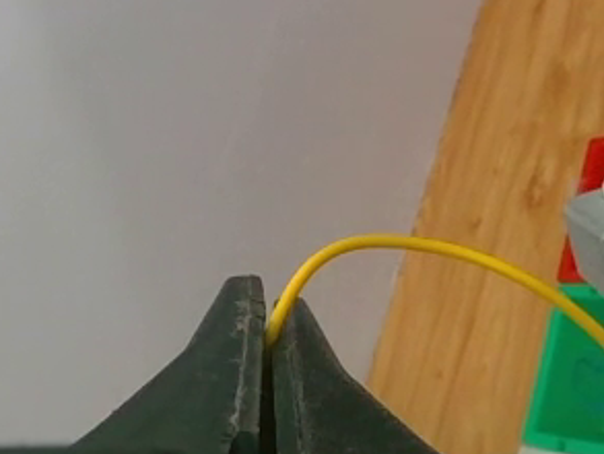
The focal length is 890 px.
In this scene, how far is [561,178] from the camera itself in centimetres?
81.0

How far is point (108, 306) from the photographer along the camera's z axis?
29.38 inches

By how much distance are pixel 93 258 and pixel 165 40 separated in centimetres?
20.0

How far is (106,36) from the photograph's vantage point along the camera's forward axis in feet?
2.427

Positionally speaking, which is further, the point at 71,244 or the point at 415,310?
the point at 415,310

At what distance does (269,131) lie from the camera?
0.837m

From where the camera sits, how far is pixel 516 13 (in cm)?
94.6

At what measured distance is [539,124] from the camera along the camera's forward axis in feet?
2.814

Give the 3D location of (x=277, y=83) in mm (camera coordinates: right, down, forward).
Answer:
(-24, -136, 842)

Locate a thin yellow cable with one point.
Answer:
(456,250)

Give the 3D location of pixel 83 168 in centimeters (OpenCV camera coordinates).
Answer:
(-18.1, -4.9, 73.1)

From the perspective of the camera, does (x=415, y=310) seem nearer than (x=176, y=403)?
No

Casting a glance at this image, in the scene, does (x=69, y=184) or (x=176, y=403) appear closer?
(x=176, y=403)

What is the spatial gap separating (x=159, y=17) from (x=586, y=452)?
486 mm

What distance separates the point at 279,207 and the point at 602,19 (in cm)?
35.5

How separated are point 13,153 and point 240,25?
0.803ft

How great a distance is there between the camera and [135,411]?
9.3cm

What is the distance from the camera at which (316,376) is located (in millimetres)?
103
